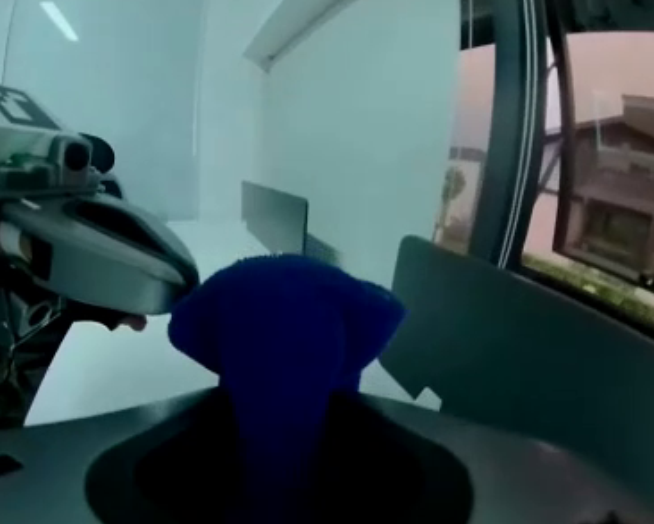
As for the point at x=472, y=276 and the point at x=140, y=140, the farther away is the point at x=140, y=140.
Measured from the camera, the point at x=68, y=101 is 89.6 cm away.
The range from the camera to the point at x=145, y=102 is 112.2 cm.
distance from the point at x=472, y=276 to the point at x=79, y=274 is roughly 35.2 cm
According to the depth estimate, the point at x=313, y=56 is 91.7 cm from the camera.
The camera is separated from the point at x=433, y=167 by 56.5 cm.
